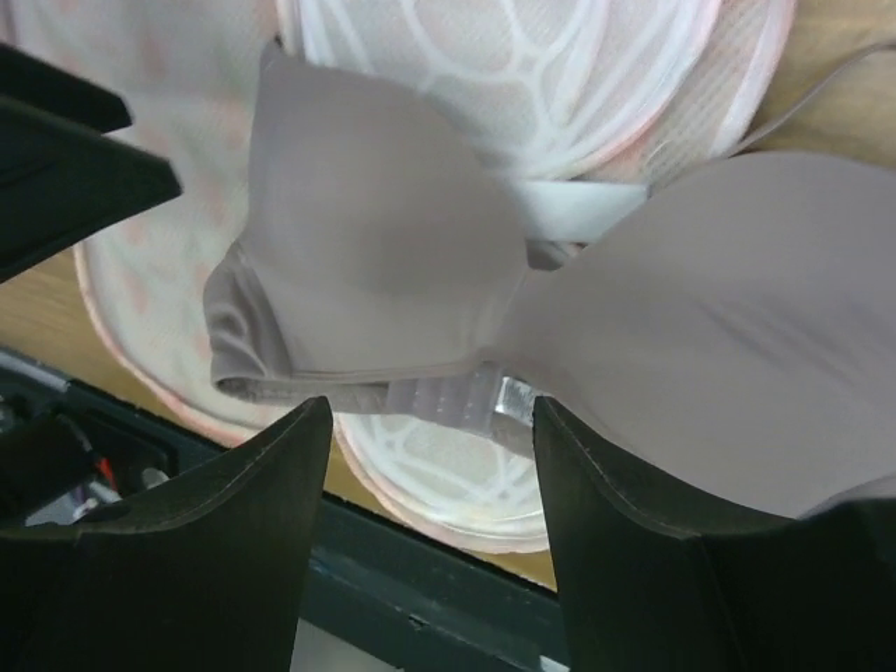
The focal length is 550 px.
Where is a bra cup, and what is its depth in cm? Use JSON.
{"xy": [381, 241], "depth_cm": 21.6}
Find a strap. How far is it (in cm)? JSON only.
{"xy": [770, 126], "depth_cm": 17.8}
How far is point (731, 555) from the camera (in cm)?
4.5
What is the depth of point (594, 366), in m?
0.199
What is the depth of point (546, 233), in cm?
20.5
